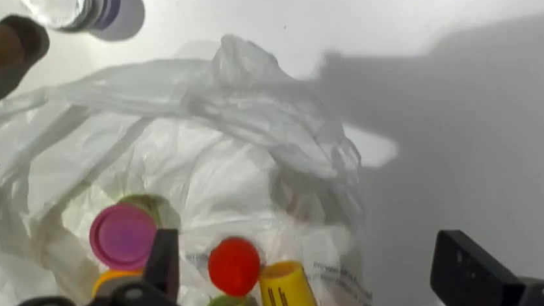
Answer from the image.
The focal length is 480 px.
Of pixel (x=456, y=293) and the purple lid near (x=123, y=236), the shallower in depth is pixel (x=456, y=293).
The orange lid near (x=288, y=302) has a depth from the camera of thirty-eight centimetres.
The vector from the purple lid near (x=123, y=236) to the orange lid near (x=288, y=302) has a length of fourteen centimetres.
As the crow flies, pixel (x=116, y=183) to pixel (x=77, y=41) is eleven centimetres.
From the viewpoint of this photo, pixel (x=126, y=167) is thirty-seven centimetres away.
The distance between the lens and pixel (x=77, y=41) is thirty-five centimetres.
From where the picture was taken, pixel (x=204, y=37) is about thirty-six centimetres away.
